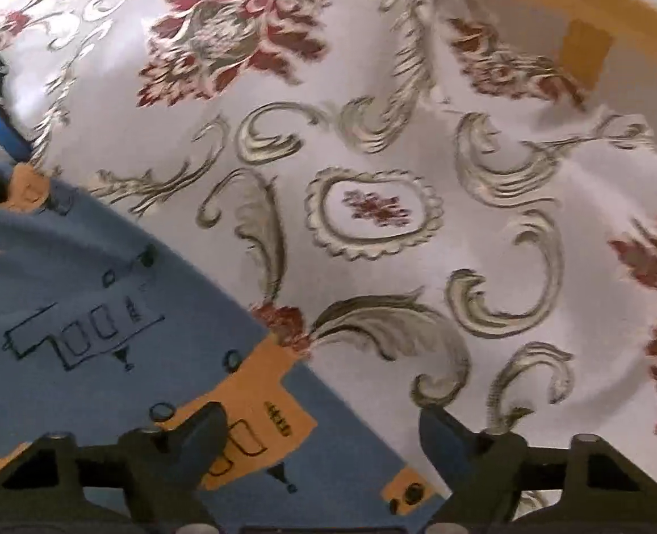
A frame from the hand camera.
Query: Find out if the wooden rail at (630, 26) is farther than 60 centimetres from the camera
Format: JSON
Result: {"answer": false}
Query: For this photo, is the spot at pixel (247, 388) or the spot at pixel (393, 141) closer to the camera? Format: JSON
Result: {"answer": "spot at pixel (247, 388)"}
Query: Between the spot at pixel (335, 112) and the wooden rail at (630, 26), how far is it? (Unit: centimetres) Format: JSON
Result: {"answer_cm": 32.3}
